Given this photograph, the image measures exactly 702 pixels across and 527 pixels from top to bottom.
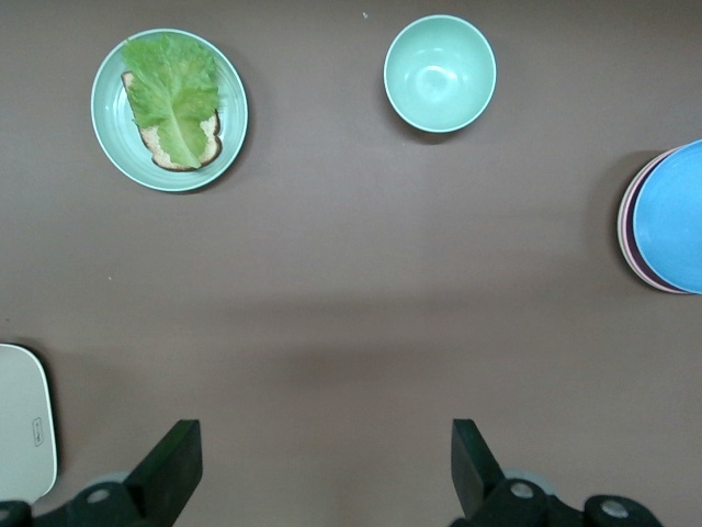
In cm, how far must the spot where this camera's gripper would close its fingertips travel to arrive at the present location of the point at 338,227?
43.1

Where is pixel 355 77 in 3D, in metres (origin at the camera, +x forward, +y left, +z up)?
(0.554, -0.002, 0.250)

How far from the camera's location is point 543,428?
0.617 metres

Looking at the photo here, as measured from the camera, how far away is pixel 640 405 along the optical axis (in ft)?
2.011

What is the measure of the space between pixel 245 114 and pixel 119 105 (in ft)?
0.553

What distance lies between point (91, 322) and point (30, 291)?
0.094 m

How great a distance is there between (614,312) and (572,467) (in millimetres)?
239

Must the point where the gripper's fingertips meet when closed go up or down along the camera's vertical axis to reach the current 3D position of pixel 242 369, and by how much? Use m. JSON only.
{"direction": "down", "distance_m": 0.082}

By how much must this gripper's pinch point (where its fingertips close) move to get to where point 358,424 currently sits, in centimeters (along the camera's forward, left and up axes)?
(45.1, -1.6, -16.4)

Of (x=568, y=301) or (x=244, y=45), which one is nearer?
(x=244, y=45)

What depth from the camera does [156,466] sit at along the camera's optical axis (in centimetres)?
11.8

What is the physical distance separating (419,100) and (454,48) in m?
0.072

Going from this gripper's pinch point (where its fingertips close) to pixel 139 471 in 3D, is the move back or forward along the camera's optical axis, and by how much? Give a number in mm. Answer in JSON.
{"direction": "back", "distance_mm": 48}

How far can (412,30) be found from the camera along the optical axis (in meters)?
0.500

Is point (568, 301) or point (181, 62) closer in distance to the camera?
point (181, 62)

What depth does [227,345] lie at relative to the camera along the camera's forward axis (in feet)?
1.970

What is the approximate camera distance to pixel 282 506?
633 millimetres

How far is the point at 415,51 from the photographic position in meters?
0.521

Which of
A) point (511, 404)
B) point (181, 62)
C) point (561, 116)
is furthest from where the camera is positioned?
point (511, 404)

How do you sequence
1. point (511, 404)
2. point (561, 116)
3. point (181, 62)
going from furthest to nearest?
point (511, 404), point (561, 116), point (181, 62)

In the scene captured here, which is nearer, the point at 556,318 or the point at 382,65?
the point at 382,65

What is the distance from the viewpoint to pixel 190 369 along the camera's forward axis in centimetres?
60.5

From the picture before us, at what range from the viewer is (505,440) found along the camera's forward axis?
61.9cm

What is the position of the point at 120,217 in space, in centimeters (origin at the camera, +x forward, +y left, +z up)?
(57.7, 32.0, 6.9)

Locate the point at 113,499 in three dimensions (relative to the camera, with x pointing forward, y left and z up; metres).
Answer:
(0.103, 0.059, -0.056)

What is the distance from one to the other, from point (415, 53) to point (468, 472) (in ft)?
1.692

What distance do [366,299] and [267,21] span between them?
38.7cm
